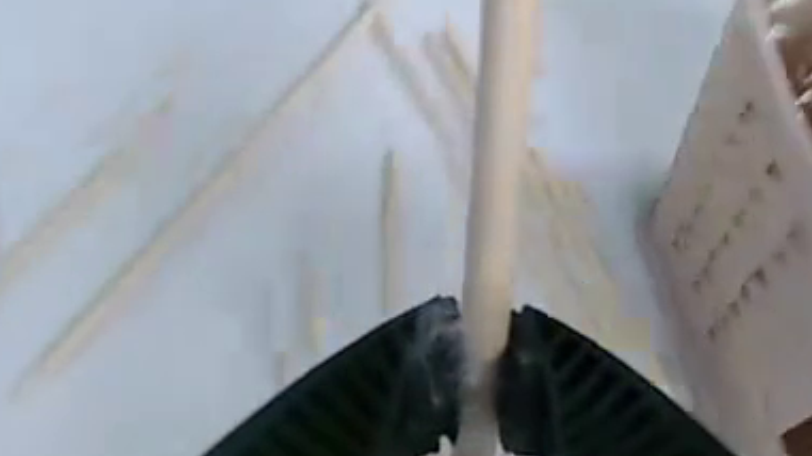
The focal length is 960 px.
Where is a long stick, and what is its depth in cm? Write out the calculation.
Position in the image: (79, 331)
Edges: (36, 379), (378, 6)
Apparent span = √((378 − 36)² + (379 − 6)²) = 506 px
True span ≈ 18.9 cm
Distance from the camera = focal length × true span ÷ apparent span = 960 × 18.9 ÷ 506 = 35.9 cm
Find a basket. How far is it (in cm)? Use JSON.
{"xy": [781, 263], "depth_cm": 23.1}
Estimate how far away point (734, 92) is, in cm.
23.1
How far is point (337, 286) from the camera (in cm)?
35.1
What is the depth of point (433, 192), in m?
0.367
